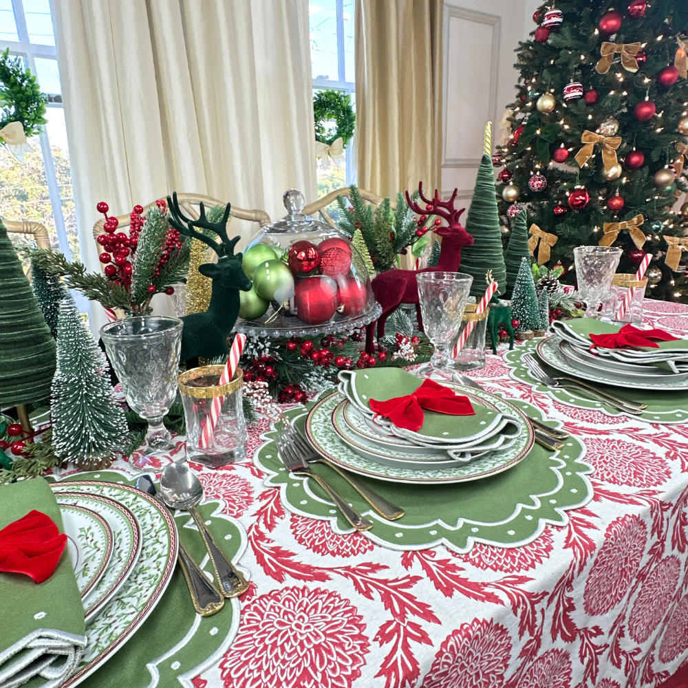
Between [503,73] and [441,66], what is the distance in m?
0.81

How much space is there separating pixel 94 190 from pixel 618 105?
8.53 feet

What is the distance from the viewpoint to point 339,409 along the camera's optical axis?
72 centimetres

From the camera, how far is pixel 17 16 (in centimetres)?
220

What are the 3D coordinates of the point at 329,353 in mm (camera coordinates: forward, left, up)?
(863, 26, -16)

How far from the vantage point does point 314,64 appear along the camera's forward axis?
319cm

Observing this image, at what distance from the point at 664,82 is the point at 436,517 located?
8.96 feet

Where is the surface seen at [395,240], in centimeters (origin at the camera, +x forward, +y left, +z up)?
(125, -13, 26)

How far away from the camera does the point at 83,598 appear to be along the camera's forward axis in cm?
39

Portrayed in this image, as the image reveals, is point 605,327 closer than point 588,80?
Yes

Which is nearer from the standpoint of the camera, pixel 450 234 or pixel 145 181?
pixel 450 234

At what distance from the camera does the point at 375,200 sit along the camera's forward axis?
1.95 m

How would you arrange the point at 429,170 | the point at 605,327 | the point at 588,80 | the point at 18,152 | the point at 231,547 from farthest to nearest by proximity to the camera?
the point at 429,170, the point at 588,80, the point at 18,152, the point at 605,327, the point at 231,547

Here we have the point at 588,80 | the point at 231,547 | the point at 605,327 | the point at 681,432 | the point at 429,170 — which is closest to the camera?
the point at 231,547

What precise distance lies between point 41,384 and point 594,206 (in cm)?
270

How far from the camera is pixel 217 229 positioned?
78 centimetres

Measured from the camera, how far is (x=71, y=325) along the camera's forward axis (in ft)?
2.12

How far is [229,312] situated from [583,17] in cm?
273

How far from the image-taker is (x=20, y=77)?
6.55ft

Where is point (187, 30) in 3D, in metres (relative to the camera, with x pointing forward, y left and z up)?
(2.45, 0.78, 1.57)

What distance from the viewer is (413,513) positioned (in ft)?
1.75

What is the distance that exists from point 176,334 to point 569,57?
2.72m

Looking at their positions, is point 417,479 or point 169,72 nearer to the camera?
point 417,479
